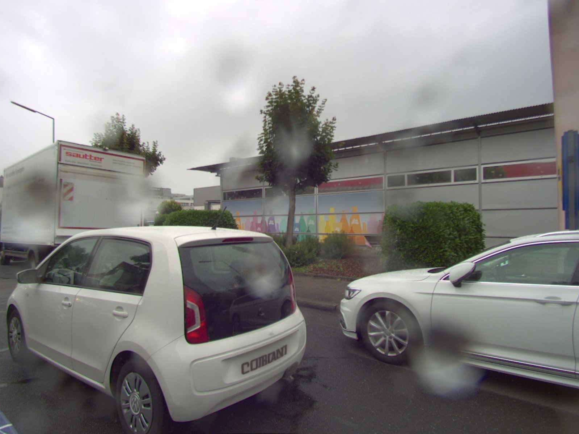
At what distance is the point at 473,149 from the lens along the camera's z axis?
14513 mm

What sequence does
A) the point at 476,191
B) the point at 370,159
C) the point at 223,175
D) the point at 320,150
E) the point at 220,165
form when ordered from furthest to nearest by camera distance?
the point at 223,175 > the point at 220,165 > the point at 370,159 > the point at 476,191 > the point at 320,150

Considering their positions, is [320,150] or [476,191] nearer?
[320,150]

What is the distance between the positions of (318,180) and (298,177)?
2.50ft

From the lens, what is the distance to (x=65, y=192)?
30.5ft

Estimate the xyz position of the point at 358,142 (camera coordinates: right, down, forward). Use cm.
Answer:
(314, -332, 1688)

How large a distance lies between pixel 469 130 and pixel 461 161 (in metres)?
1.20

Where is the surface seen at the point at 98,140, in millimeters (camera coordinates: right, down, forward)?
(-11189, -4394, 20372)

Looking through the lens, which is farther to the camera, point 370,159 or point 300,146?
point 370,159

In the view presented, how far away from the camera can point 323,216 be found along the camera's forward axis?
1872cm

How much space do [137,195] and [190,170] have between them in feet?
42.3

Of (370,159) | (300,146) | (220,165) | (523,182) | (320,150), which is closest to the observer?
(300,146)

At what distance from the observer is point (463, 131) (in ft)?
47.5

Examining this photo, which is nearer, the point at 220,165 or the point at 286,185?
the point at 286,185

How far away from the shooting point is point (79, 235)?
2976mm

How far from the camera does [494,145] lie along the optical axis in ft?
46.2

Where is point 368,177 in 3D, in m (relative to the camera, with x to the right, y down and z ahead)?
(3.68, -1.80, 17.17)

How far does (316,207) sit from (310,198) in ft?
2.05

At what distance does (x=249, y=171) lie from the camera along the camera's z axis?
22096mm

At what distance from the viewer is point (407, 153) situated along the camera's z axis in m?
16.1

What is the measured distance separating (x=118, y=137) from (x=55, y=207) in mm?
11988

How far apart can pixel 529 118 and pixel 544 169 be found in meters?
1.81

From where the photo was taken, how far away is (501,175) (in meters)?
14.0
